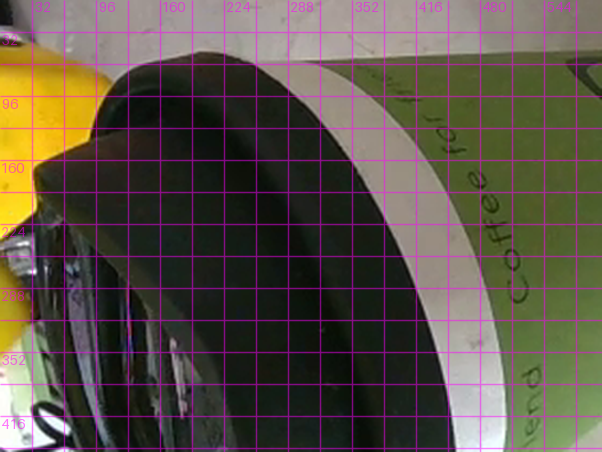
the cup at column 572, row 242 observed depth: 110 millimeters
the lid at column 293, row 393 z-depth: 88 millimeters
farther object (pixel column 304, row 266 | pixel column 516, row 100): pixel column 516, row 100
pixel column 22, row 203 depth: 214 millimeters
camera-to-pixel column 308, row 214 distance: 92 millimeters
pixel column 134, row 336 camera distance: 125 millimeters
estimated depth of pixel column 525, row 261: 104 millimeters
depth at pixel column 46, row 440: 783 millimeters
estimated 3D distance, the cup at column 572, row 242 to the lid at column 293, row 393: 45 millimeters
